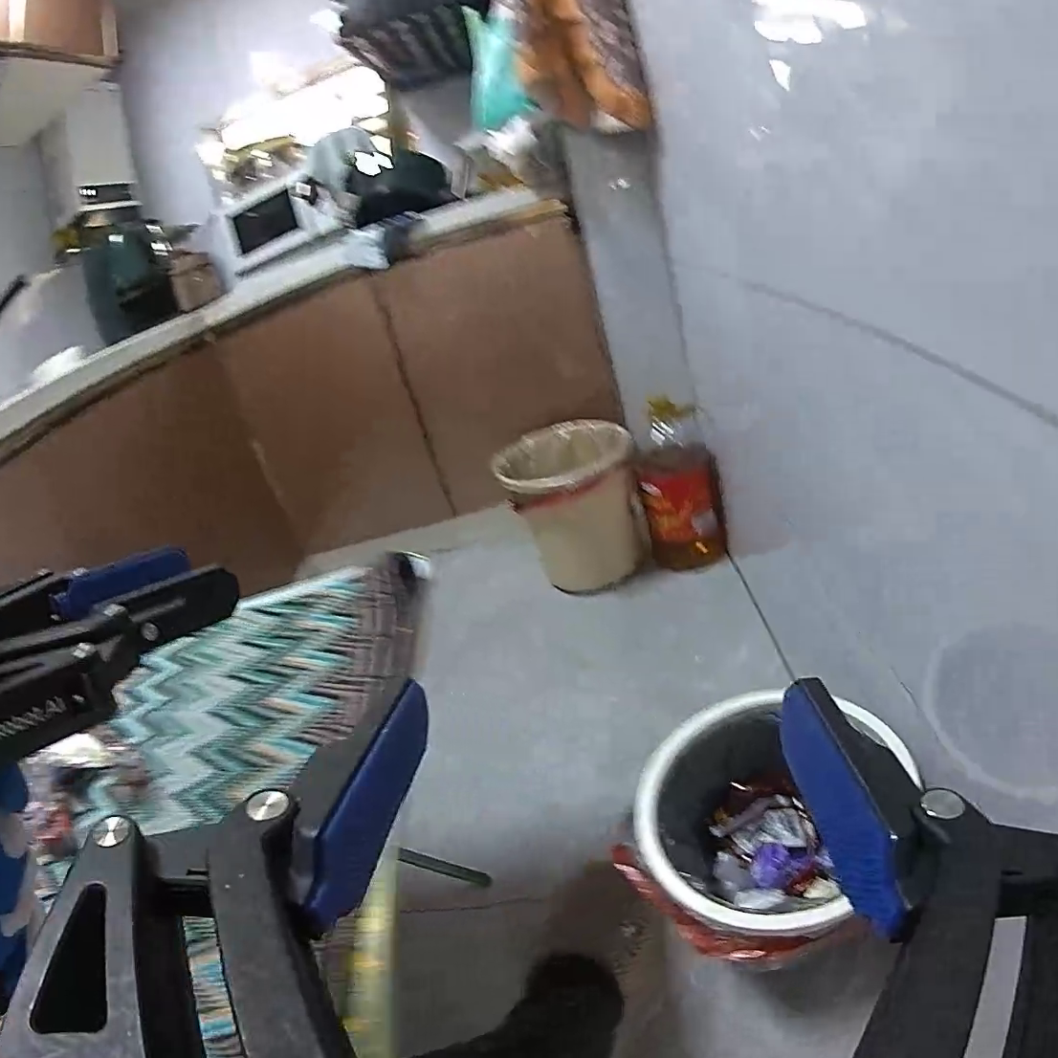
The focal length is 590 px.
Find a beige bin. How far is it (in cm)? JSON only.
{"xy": [568, 483], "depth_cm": 105.5}
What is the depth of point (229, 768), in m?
0.330
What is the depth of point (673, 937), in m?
0.576
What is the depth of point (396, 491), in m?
1.411
